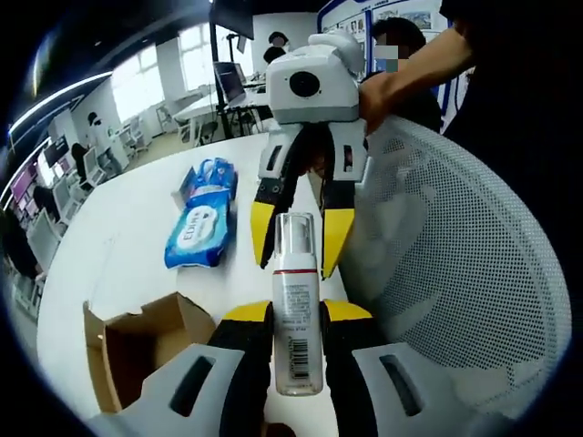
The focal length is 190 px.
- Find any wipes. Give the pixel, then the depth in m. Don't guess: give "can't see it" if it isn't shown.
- [201, 223], 0.32 meters
